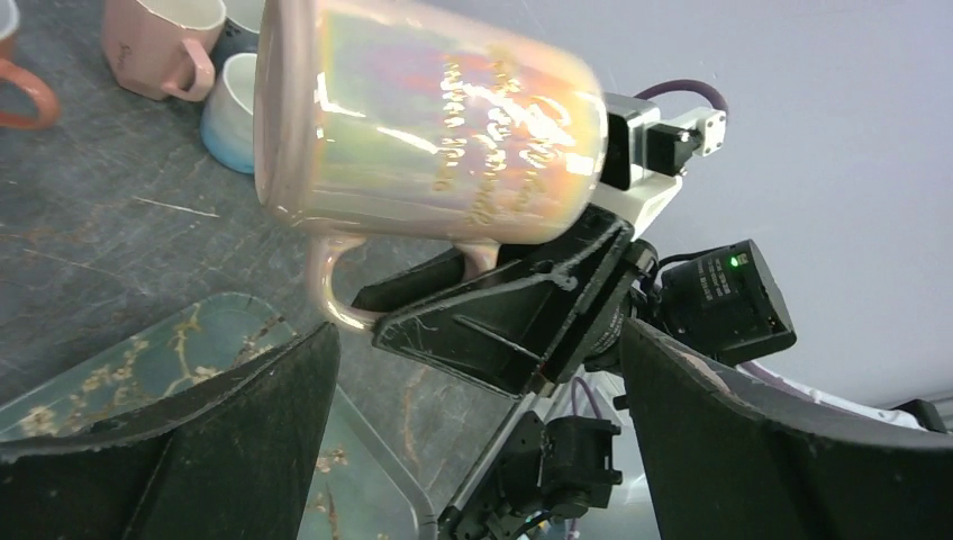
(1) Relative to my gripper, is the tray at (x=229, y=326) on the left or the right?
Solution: Should be left.
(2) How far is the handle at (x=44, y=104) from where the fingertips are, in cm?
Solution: Distance is 38.2 cm.
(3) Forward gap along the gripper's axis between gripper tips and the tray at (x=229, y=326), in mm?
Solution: I'd say 153 mm.
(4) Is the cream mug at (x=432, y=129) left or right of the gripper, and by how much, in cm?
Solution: I'd say 1.4 cm left.
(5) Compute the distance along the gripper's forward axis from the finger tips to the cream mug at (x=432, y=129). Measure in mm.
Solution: About 49 mm, forward only.
